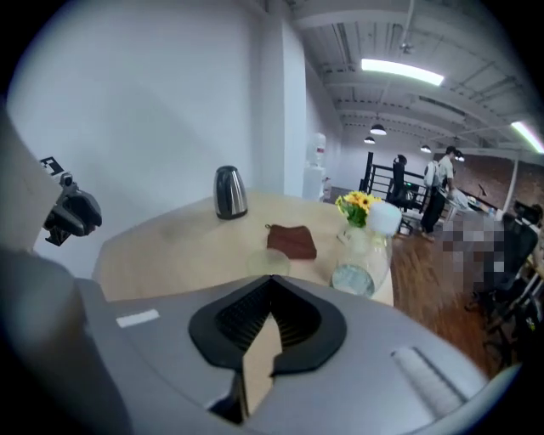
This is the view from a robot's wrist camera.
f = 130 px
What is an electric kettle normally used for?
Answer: It is used to boil water, for example to make tea or coffee.
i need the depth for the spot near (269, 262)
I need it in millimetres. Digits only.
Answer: 234
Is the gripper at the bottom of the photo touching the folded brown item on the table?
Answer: No, the folded brown item lies on the table away from the gripper.
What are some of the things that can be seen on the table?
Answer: Kettle, folded brown item, yellow flowers, clear glassware
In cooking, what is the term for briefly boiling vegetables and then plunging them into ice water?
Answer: Blanching
